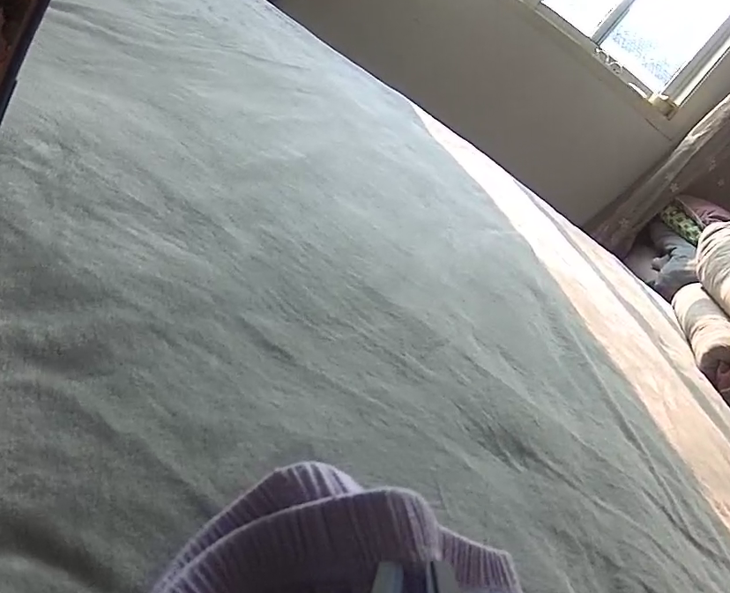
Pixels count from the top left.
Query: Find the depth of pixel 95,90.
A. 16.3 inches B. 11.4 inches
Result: A
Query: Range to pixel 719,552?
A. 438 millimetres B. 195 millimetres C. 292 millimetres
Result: A
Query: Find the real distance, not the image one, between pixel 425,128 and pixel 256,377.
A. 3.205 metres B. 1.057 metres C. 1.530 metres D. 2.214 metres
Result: B
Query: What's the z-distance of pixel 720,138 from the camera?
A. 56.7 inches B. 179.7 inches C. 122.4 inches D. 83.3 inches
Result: D
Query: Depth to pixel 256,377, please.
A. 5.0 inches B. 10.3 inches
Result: B
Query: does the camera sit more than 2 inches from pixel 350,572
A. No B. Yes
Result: B
